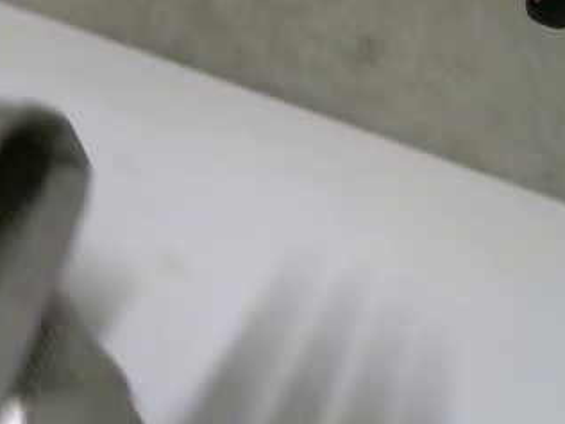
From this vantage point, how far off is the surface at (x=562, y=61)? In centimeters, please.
59.3
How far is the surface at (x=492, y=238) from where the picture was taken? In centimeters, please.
52.0
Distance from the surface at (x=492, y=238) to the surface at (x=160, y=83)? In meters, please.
0.312
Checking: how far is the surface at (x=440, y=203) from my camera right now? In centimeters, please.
55.2
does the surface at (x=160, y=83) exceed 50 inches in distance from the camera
No.
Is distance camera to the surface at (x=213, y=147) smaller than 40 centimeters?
No.
